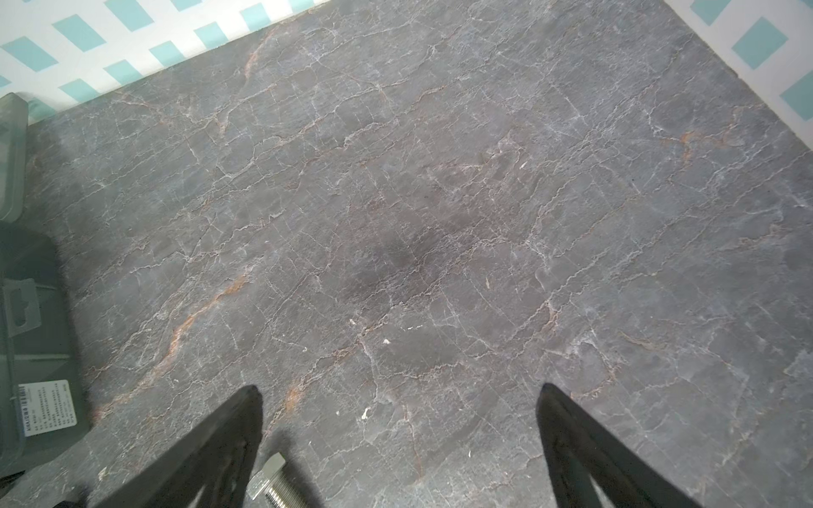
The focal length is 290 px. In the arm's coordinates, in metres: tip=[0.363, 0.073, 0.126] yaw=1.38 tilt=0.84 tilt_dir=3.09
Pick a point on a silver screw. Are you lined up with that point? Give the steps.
Silver screw: at (269, 482)
Spot straight below the gripper: (421, 380)
Error right in the image: about -0.095 m
Error up in the image: about -0.054 m
Image right, in the arm's axes = (cos(yaw), sin(yaw)) = (cos(1.38), sin(1.38)) = (0.190, 0.982)
Image up, in the arm's axes = (-sin(yaw), cos(yaw)) = (-0.982, 0.190)
Move = error right * image right + error up * image up = -0.095 * (0.190, 0.982) + (-0.054) * (-0.982, 0.190) = (0.035, -0.104) m
Goal = tip + move = (0.363, 0.073) + (0.035, -0.104) = (0.398, -0.031) m
Length of the move = sqrt(0.035^2 + (-0.104)^2) = 0.110 m
Lined up (within 0.02 m)? 0.110 >= 0.02, so no
